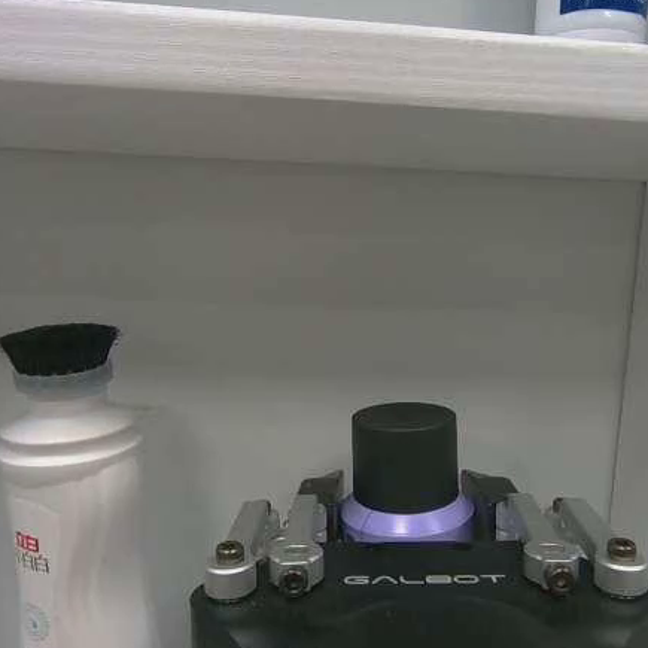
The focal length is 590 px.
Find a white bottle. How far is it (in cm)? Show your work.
Location: (572, 14)
Edge pixels: (537, 17), (645, 17)
Span in the image = 645 - 537 = 108 px
Physical span ~ 3.2 cm
Depth = focal length * physical span / span in the image = 590 * 3.2 / 108 = 17.5 cm
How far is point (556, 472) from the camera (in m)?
0.252
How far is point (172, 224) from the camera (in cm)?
22.0
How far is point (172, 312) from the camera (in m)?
0.226
